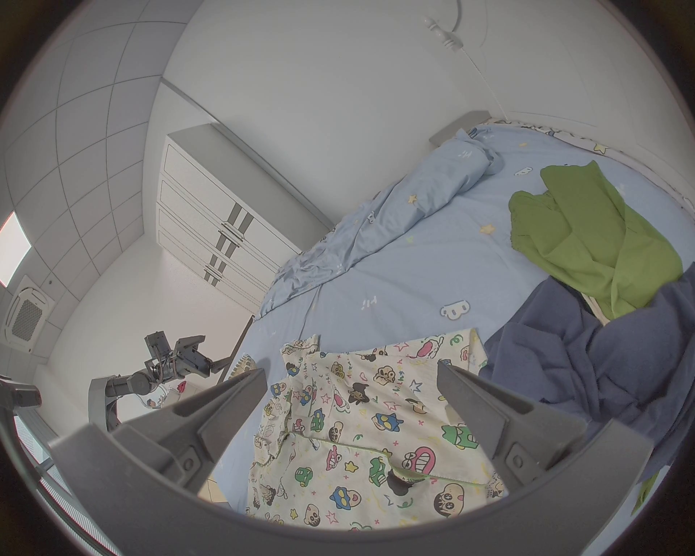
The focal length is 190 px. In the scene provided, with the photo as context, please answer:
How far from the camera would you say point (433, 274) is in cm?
38.1

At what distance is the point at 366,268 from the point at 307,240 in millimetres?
1067

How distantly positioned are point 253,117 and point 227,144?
0.340m

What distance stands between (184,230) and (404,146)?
216.5 cm

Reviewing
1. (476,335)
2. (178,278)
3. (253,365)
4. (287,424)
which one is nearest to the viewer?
(476,335)

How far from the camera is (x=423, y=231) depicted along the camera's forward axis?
1.666 ft

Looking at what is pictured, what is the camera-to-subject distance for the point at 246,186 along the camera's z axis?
1.283m

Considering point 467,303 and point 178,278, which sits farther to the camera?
point 178,278

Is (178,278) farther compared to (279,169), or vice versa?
(178,278)

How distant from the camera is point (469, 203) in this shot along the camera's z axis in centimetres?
42.1

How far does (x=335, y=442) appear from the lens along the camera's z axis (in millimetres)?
268

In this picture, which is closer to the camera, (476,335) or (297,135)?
(476,335)

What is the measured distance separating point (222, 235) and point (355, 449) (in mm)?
1821

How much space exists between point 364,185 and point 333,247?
946 millimetres

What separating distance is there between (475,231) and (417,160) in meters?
1.205

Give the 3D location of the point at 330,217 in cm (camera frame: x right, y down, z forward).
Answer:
(-16.2, -59.0, 178.0)

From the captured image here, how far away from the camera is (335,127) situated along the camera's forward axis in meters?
1.185

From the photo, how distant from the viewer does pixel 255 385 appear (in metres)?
0.077

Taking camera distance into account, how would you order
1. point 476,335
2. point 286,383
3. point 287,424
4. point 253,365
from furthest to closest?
point 253,365
point 286,383
point 287,424
point 476,335

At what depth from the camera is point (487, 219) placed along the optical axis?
1.143ft

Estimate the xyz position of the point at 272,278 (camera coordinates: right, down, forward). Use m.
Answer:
(-0.742, 0.000, 1.794)

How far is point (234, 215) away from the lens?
51.62 inches

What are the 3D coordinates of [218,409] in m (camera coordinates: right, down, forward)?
(-0.045, 0.046, 0.049)
